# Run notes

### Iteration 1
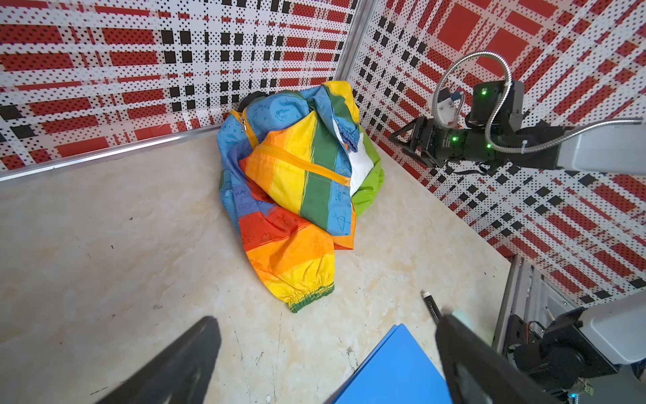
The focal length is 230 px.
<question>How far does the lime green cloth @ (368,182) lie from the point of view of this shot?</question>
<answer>544 mm.</answer>

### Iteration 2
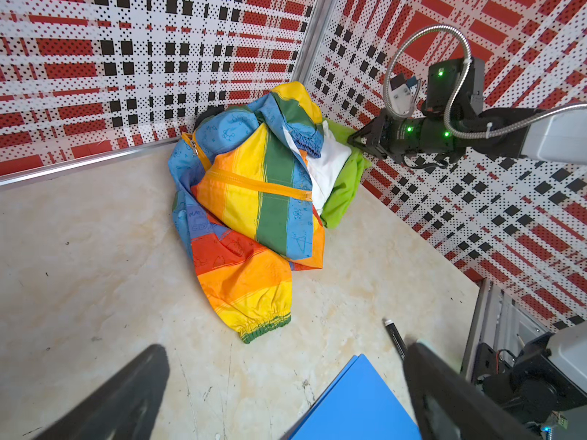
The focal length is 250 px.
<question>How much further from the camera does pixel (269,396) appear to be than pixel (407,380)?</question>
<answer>236 mm.</answer>
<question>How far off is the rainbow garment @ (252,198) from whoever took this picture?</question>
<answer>412 mm.</answer>
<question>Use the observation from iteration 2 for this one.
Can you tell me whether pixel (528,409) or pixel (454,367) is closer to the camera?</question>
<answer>Pixel (528,409).</answer>
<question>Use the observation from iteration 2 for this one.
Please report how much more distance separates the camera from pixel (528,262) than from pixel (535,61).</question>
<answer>132 mm.</answer>
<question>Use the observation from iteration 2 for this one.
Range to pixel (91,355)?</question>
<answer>290 mm.</answer>
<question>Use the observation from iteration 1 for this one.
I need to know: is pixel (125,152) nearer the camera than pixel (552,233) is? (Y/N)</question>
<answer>Y.</answer>
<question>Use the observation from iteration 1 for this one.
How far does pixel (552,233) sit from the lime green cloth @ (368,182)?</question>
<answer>484 mm.</answer>
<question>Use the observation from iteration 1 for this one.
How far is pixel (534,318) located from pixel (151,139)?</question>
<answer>918 mm.</answer>
